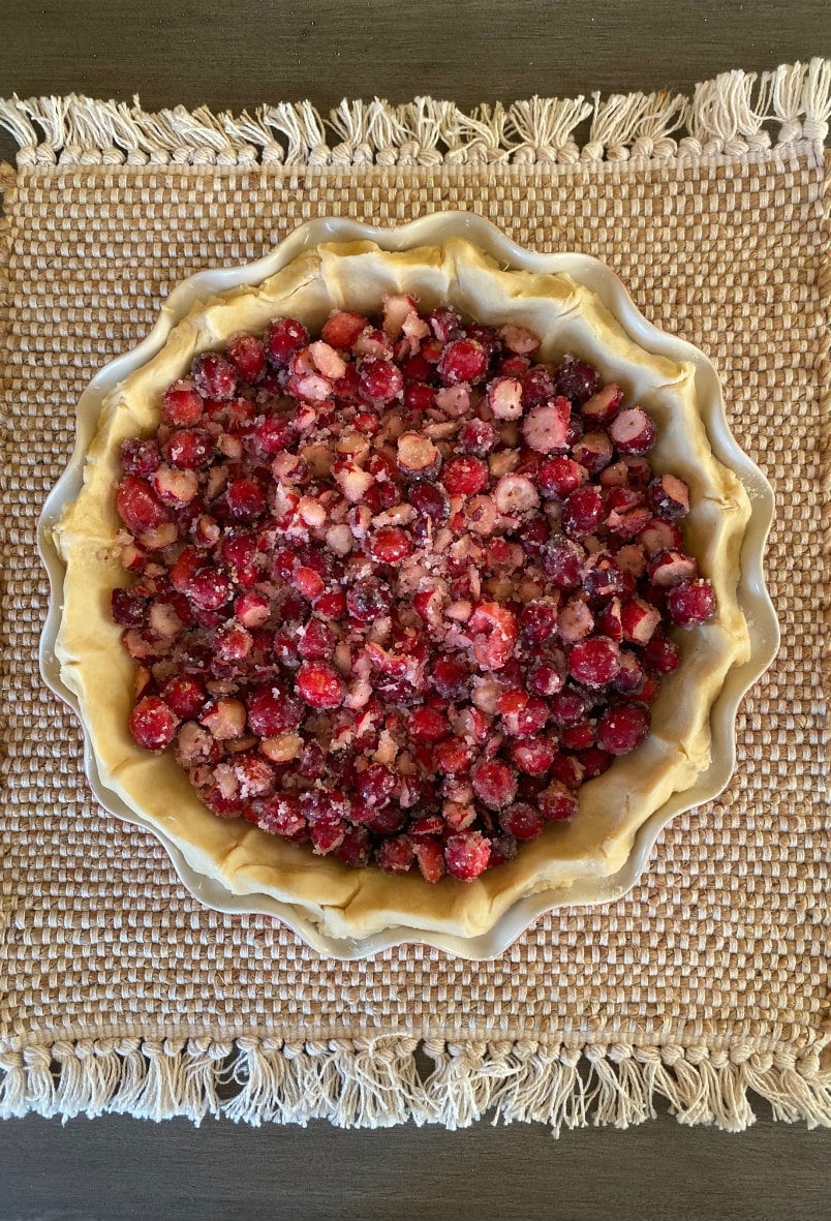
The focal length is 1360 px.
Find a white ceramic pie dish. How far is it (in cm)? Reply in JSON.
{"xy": [721, 451], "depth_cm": 50.0}
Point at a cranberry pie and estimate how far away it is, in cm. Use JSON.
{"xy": [402, 586], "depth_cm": 51.4}
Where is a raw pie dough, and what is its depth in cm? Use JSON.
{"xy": [596, 796], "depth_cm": 49.9}
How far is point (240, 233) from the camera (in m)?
0.57
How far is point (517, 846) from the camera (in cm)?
50.8
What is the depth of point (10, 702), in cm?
57.2
